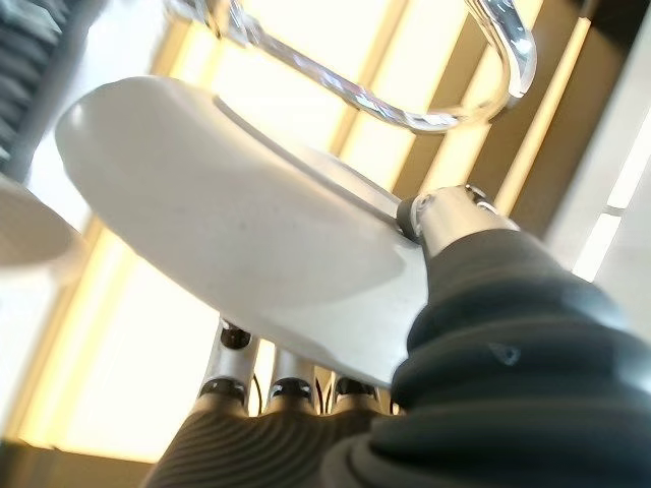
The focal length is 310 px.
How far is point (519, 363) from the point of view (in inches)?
1.74

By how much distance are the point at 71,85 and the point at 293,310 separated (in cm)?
33.1

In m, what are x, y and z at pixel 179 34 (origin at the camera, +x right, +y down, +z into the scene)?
(-0.171, -0.262, 0.377)

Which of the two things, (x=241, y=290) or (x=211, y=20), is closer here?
(x=241, y=290)

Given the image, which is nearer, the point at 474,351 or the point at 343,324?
the point at 474,351

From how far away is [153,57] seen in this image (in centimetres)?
36.0

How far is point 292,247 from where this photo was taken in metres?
0.08

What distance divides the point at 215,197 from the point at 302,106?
1.450 feet

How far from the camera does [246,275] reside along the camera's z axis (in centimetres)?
7.5

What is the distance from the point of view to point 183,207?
75 millimetres

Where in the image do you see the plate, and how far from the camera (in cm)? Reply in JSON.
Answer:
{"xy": [235, 223], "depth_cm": 7.6}

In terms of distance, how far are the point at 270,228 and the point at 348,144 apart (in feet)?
1.53

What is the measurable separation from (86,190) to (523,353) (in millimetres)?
93

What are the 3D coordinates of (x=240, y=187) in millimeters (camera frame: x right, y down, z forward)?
(-20, -15, 78)

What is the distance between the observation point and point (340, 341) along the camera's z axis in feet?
0.26

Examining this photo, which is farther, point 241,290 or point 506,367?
point 241,290

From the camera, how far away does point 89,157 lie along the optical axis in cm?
7.3

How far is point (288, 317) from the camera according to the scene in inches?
3.00
